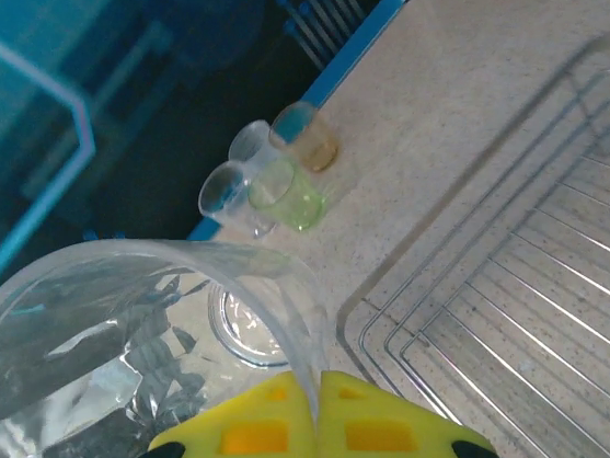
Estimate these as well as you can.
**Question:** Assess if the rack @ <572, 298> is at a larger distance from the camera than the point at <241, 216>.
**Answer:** No.

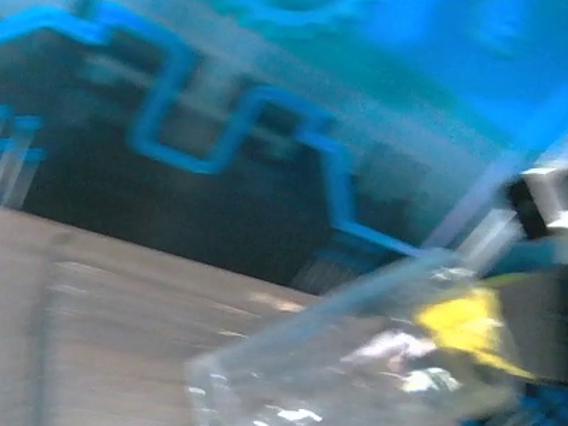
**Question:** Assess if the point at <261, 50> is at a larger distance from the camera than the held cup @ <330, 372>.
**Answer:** Yes.

